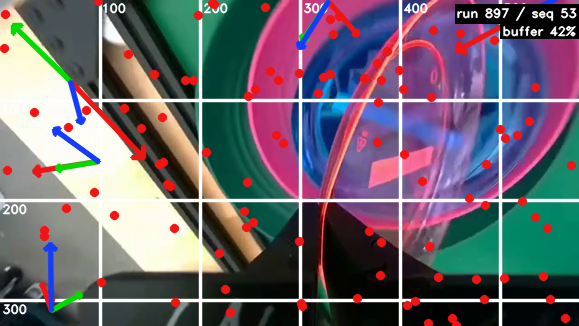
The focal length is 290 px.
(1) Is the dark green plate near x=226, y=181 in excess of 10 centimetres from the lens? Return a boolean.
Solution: true
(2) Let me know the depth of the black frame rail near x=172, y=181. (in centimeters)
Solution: 26.2 centimetres
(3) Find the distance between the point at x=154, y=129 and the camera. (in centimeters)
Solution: 25.3 centimetres
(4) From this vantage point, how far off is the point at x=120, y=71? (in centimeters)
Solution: 23.1 centimetres
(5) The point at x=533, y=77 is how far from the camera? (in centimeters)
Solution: 17.7 centimetres
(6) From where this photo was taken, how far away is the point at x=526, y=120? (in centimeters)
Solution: 18.8 centimetres
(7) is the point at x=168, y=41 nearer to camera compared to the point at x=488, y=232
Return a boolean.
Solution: true
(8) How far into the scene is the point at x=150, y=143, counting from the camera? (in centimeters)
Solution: 24.7 centimetres
